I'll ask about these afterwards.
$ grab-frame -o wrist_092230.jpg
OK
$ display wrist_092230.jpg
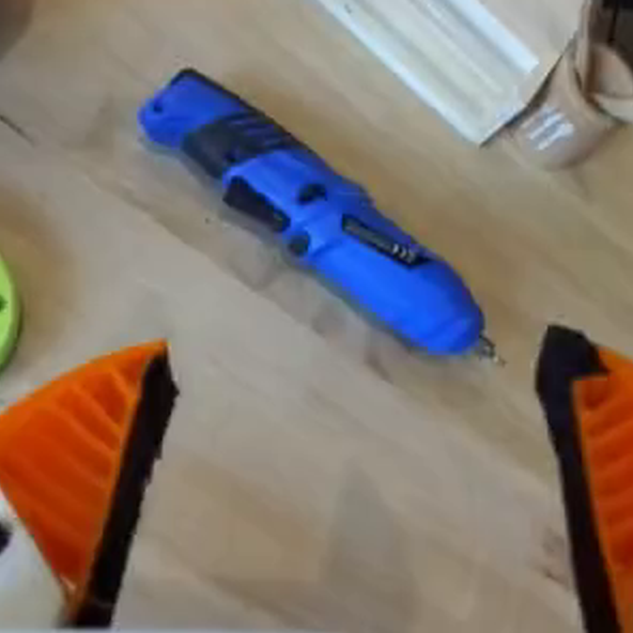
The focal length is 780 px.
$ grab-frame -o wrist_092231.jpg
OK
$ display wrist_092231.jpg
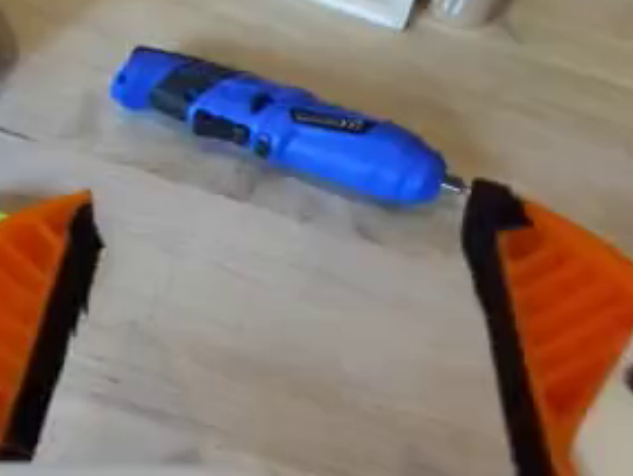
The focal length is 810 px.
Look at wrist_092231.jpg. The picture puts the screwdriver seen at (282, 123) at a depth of 47.2 centimeters.
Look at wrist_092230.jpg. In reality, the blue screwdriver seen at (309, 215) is 5.1 centimeters wide.
